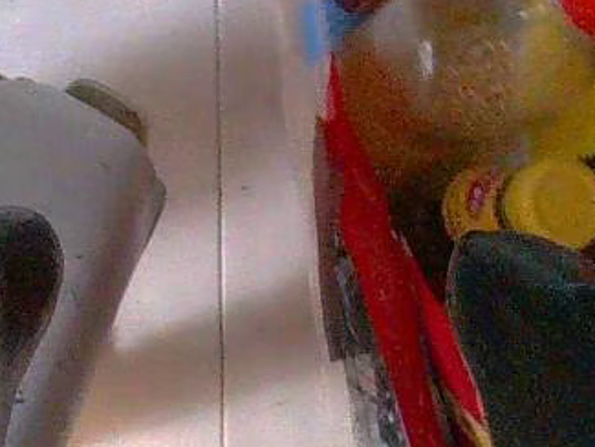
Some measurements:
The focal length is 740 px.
**Question:** Determine whether the point at (227,413) is positioned farther from the camera than the point at (493,354). Return a boolean.
**Answer:** true

**Question:** Report the point-to-point distance between the point at (22,24) and the point at (249,138). Report lengths in centimetres.
**Answer:** 19.7 cm

**Question:** Can you see whether the point at (583,369) or the point at (22,24) is farther from the camera?
**Answer:** the point at (22,24)

**Question:** Tell me how far into the scene the point at (160,330) sits, measured from the camera. Report lengths in centimetres.
**Answer:** 58.7 cm

**Question:** Depth reading at the point at (202,174)? Report lengths in centimetres.
**Answer:** 58.1 cm

